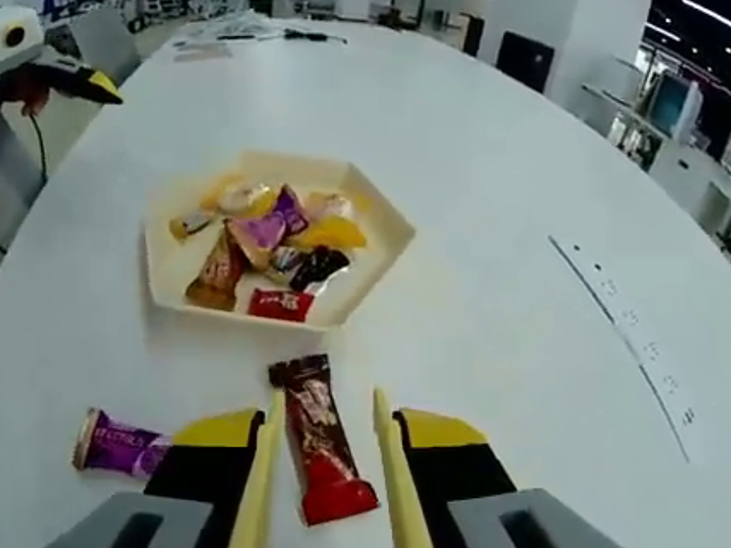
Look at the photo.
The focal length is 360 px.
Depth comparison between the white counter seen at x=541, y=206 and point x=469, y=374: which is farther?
The white counter seen at x=541, y=206 is more distant.

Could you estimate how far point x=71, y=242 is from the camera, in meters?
0.249 m or so.

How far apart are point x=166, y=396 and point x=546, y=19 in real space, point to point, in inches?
I get 124.2 in.

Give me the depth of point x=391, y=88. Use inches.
I'd estimate 26.6 in.

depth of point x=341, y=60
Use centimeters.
The depth is 80.0 cm.

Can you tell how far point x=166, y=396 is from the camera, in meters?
Looks like 0.186 m.

